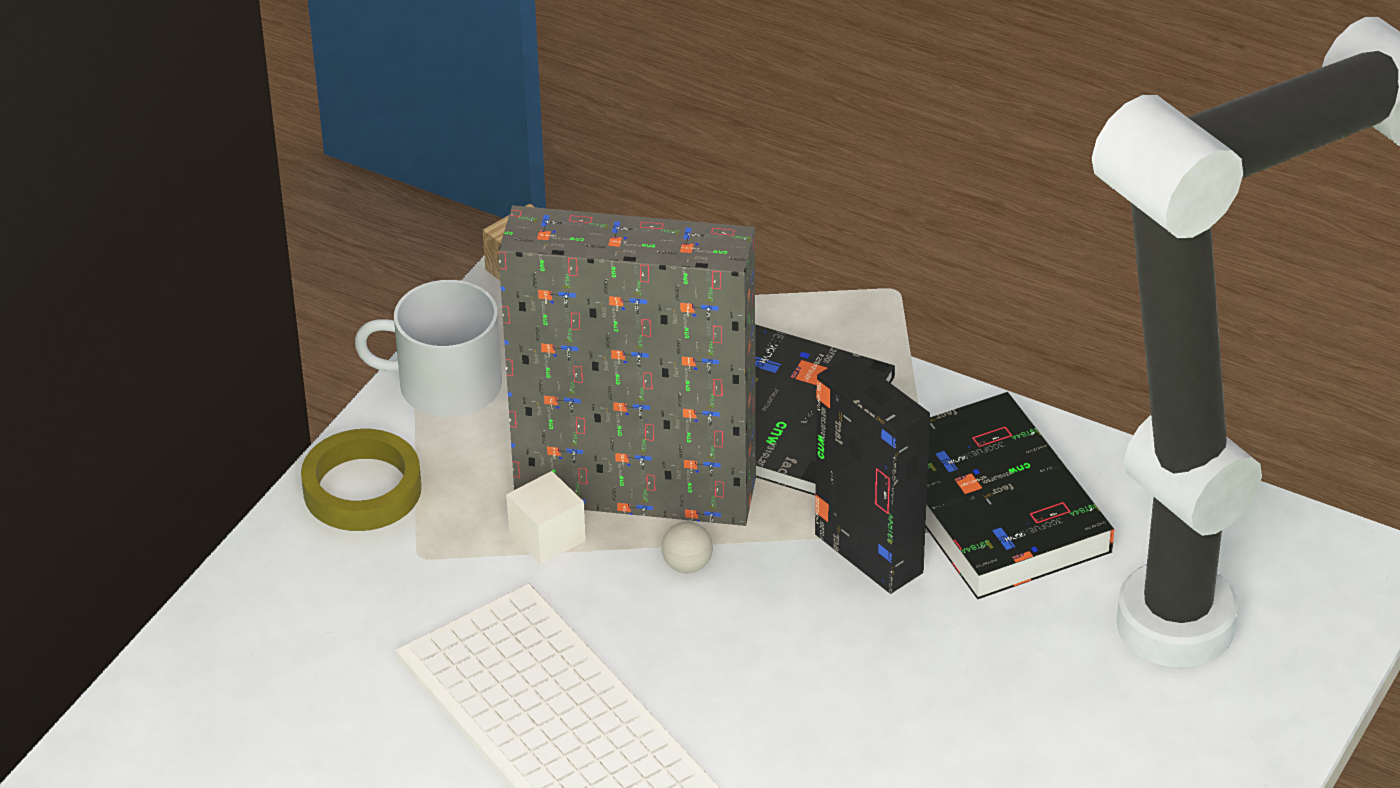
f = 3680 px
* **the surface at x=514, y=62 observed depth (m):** 4.45
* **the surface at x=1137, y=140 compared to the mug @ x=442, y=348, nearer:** surface at x=1137, y=140
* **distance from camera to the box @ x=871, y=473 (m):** 2.97
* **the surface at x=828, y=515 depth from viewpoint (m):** 3.06
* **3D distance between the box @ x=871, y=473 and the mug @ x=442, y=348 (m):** 0.41
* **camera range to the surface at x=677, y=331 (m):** 2.96
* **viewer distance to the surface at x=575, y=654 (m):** 2.97
